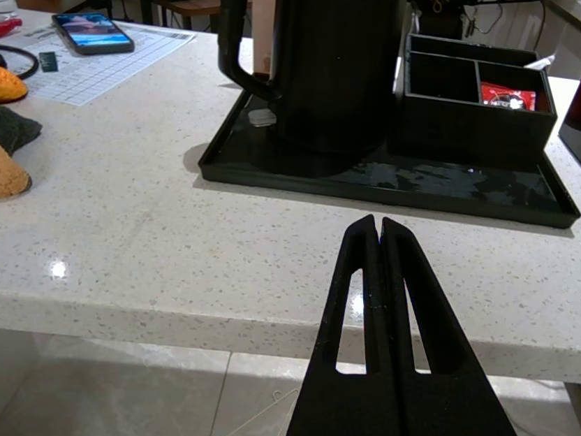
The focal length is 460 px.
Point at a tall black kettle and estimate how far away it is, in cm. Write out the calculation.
Location: (325, 92)
Opposite edges: (228, 76), (393, 76)
Apparent span = 393 − 228 = 165 px
True span ≈ 16.3 cm
Depth = focal length × true span / apparent span = 460 × 16.3 / 165 = 45.4 cm
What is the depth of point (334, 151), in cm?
48.2
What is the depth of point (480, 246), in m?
0.393
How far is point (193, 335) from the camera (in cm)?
31.0
